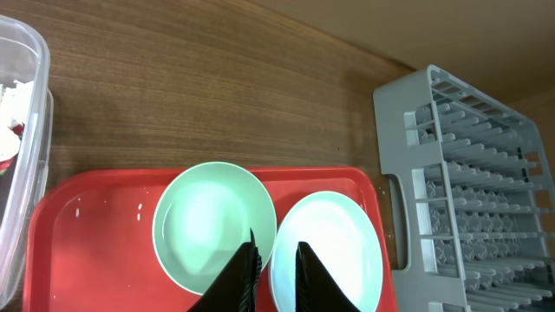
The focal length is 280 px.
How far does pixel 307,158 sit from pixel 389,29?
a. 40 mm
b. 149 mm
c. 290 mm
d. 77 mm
c. 290 mm
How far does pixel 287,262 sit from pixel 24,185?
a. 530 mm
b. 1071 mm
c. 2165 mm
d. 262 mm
d. 262 mm
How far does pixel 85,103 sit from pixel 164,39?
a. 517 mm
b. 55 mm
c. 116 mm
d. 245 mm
c. 116 mm
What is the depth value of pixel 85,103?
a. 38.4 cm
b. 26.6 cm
b. 26.6 cm
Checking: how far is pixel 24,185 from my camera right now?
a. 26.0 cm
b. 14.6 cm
b. 14.6 cm
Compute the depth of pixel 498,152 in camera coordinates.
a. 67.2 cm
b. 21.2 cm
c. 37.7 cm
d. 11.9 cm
a. 67.2 cm
